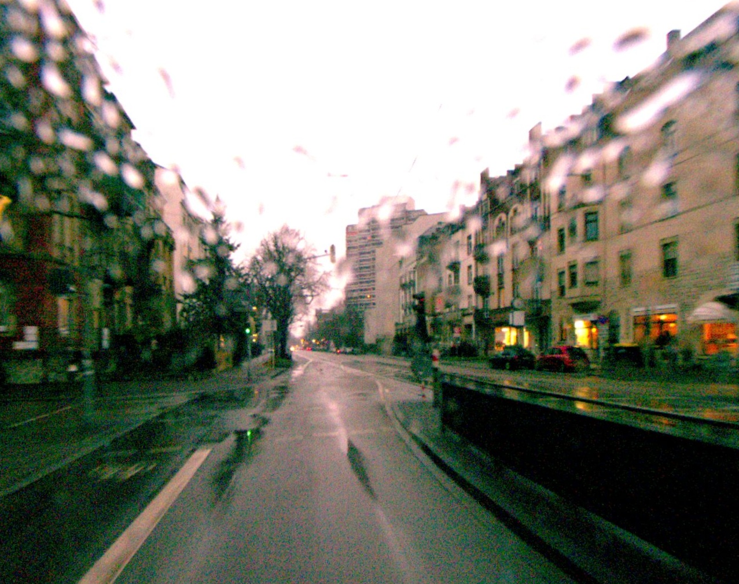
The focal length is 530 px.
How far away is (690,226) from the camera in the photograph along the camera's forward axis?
3213 cm

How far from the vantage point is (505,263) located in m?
55.5

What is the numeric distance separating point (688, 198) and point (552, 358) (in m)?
11.0

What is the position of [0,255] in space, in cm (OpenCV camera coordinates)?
(-1444, -147, 1898)

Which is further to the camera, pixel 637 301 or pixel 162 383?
pixel 637 301

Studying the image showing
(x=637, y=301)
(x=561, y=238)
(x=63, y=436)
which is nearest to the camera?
(x=63, y=436)

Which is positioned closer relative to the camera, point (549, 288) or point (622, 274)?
point (622, 274)

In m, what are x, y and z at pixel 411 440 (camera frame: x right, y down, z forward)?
(0.64, 2.49, 8.75)

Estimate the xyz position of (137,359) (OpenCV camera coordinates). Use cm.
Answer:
(-1063, 303, 2254)

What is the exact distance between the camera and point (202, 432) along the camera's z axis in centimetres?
1037

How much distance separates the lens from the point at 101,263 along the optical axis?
27.2 m

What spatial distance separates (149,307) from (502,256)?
3836cm

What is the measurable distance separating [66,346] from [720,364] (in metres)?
23.3

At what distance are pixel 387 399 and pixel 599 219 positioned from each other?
29.6 m

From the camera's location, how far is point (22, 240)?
19.6 m

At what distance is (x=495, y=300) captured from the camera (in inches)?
2278

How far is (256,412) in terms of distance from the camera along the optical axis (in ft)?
42.5

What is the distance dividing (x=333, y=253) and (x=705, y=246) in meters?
19.8

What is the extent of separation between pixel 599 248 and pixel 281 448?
3568 centimetres

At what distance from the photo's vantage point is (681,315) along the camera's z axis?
1267 inches

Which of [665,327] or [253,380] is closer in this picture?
[253,380]

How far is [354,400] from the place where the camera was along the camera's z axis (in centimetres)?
1560

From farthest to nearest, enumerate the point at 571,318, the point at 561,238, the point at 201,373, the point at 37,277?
the point at 561,238
the point at 571,318
the point at 201,373
the point at 37,277
